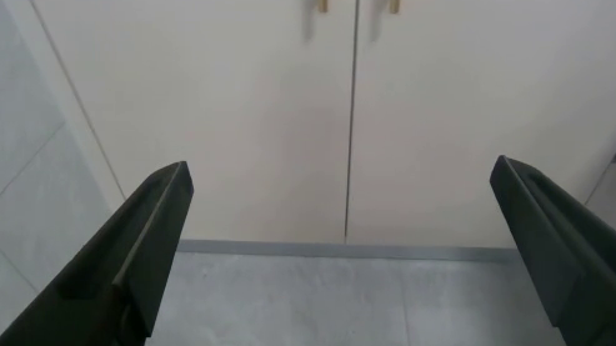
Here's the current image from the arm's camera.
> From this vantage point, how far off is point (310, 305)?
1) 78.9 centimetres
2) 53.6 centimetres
1)
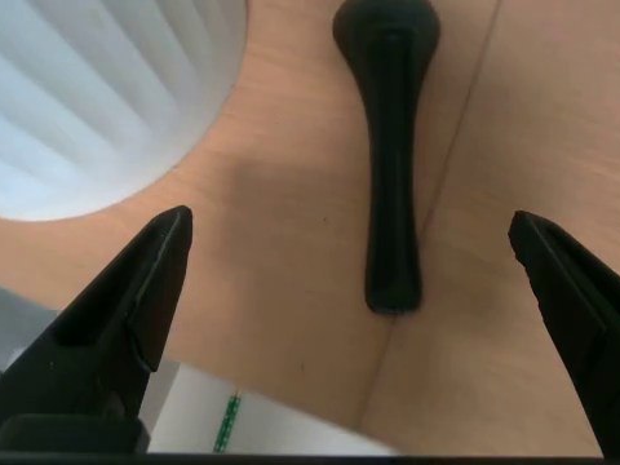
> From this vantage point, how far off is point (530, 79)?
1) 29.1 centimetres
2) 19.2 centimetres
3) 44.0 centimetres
2)
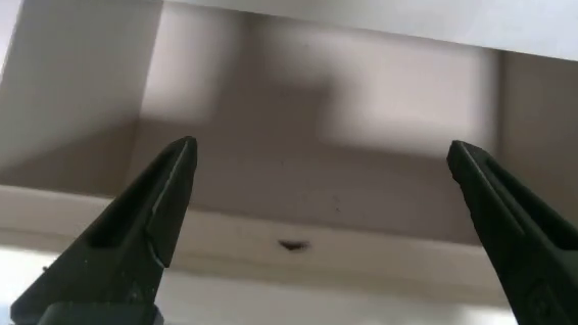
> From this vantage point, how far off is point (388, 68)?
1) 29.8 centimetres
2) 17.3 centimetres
1)
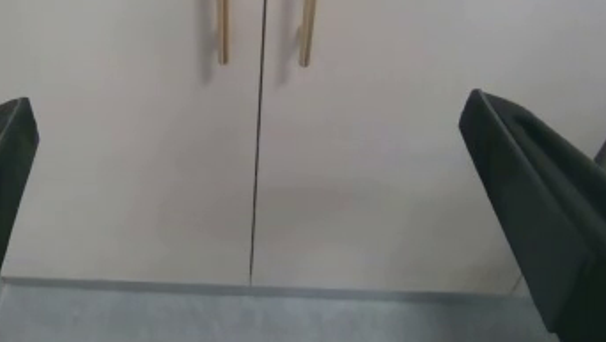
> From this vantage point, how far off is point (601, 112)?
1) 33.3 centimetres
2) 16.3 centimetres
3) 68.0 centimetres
3)
